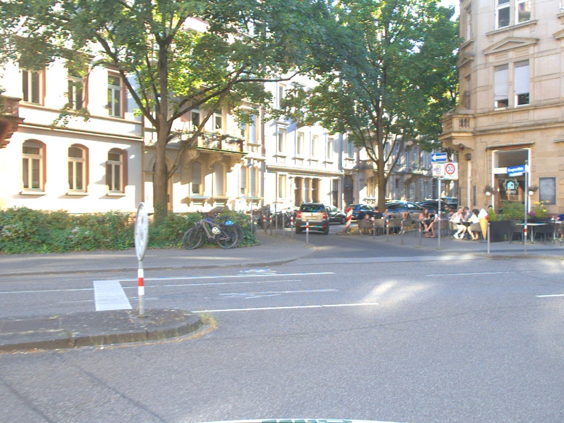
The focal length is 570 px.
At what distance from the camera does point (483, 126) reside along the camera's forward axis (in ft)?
90.7

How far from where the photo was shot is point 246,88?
27662mm

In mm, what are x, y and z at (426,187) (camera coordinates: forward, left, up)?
(70910, -17956, 2911)

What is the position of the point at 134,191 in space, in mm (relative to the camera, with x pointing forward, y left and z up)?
(31145, 8088, 1068)

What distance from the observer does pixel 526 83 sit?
26.3 metres

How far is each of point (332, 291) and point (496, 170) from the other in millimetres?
19797

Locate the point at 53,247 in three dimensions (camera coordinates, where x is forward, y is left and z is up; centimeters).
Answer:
(1739, 702, -105)

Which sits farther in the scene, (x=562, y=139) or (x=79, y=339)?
(x=562, y=139)

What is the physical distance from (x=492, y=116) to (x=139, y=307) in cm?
2325

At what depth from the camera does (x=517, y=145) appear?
86.2 ft

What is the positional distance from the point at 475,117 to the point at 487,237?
7640mm

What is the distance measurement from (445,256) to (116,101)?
21.4 meters

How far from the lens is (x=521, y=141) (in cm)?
2631

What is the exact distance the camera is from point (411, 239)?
24.8 meters

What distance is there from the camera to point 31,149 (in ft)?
87.8

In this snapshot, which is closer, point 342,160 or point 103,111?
point 103,111

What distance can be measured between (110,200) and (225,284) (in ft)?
66.7

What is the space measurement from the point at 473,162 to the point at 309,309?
71.7 feet

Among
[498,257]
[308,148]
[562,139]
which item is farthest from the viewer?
[308,148]

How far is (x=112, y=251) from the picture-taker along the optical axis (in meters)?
17.6

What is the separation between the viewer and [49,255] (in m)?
16.7

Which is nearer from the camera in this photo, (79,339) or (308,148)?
(79,339)

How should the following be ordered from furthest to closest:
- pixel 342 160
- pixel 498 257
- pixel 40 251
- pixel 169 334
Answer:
pixel 342 160
pixel 498 257
pixel 40 251
pixel 169 334
